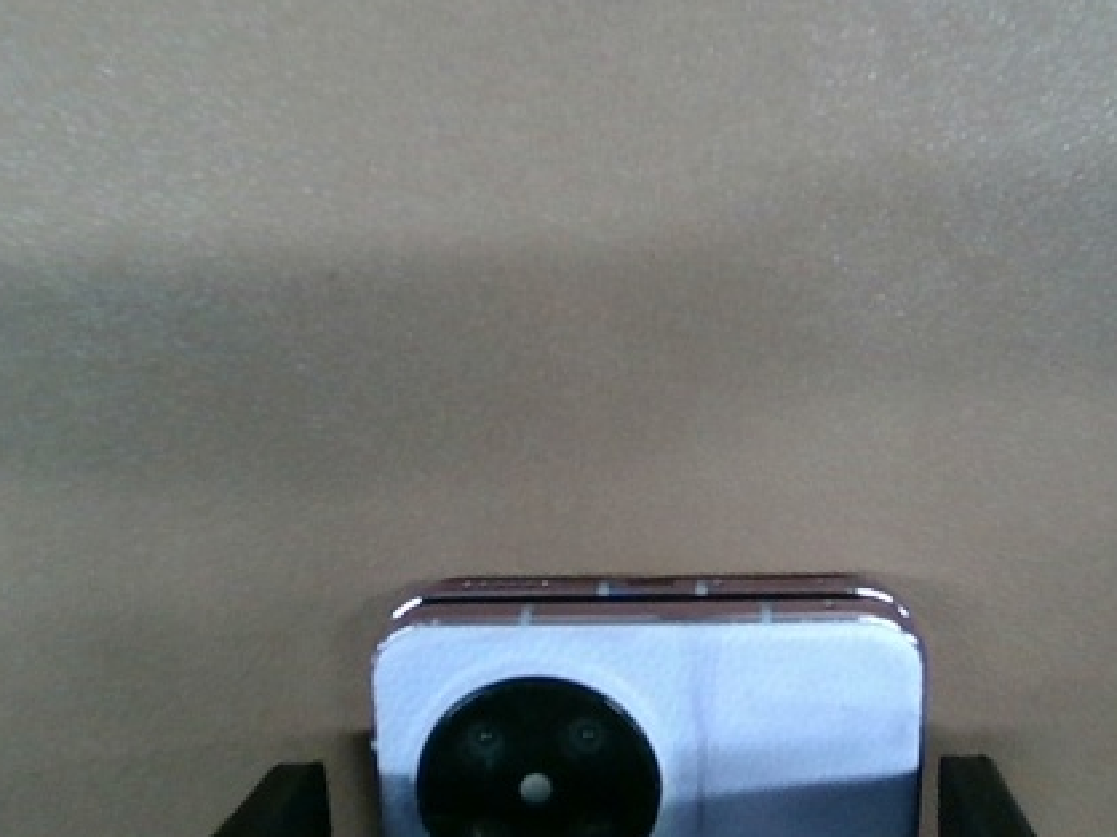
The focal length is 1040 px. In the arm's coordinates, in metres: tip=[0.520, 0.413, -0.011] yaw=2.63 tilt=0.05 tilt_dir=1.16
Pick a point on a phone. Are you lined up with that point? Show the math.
Phone: pixel (653, 776)
Going straight down, the gripper lands at: (635, 776)
Error right in the image ≈ 0.004 m
Error up in the image ≈ 0.015 m
Image right, in the arm's axes = (cos(yaw), sin(yaw)) = (cos(2.63), sin(2.63)) = (-0.872, 0.490)
Image up, in the arm's axes = (-sin(yaw), cos(yaw)) = (-0.490, -0.872)
Move = error right × image right + error up × image up = 0.004 × (-0.872, 0.490) + 0.015 × (-0.490, -0.872) = (-0.011, -0.011) m
Target = tip + move = (0.520, 0.413) + (-0.011, -0.011) = (0.509, 0.402) m
Distance to move = √((-0.011)² + (-0.011)²) = 0.016 m
Lined up (within 0.02 m)? 0.016 < 0.02, so yes
